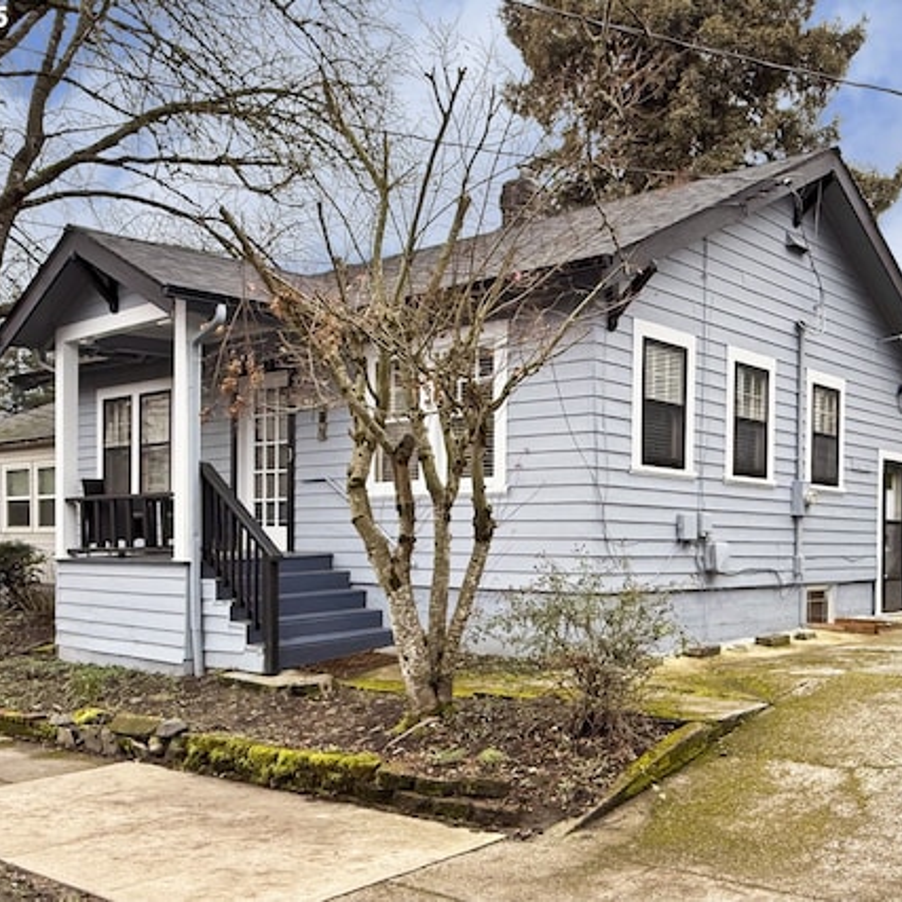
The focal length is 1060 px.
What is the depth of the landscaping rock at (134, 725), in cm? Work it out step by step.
Edge pixels: (108, 722), (156, 729)
Physical span ≈ 34.3 cm
Span in the image = √((156 − 108)² + (729 − 722)²) = 49 px
Depth = focal length × physical span / span in the image = 1060 × 34.3 / 49 = 742.0 cm
